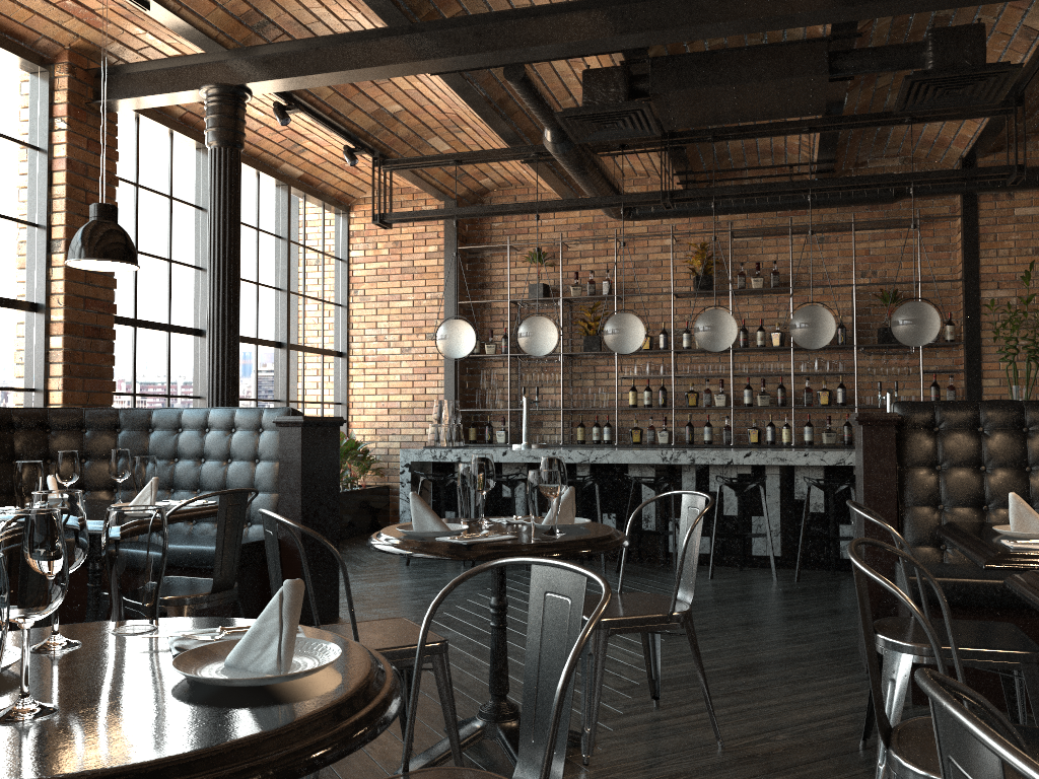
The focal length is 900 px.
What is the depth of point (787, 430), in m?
8.645
